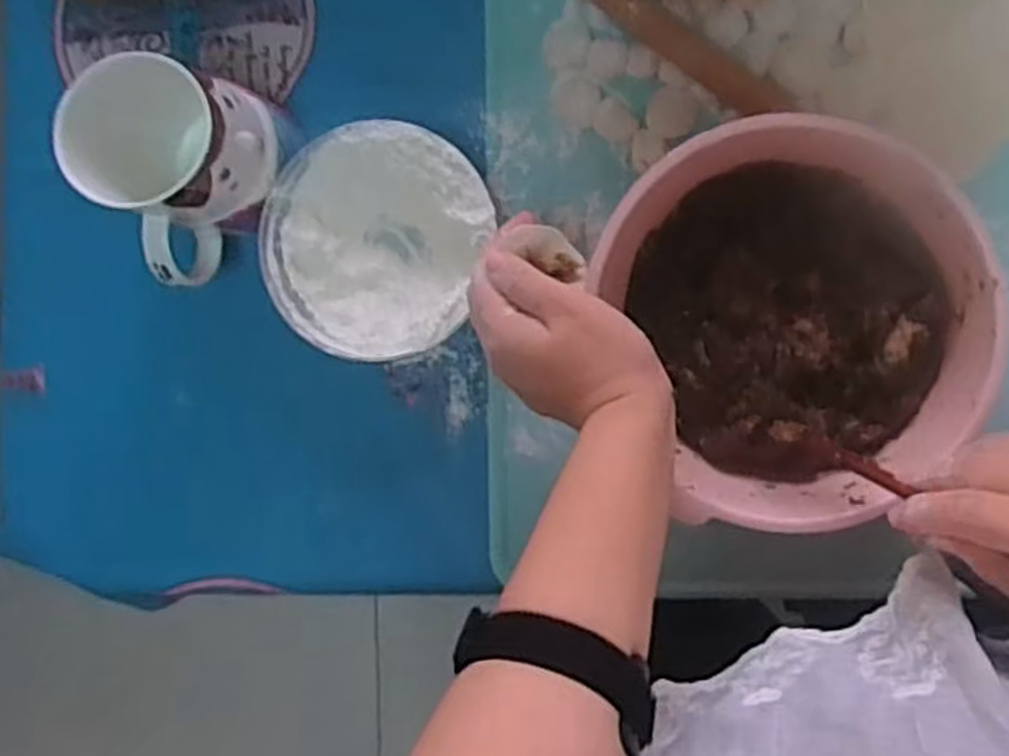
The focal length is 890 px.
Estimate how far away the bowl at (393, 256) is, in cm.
55.2
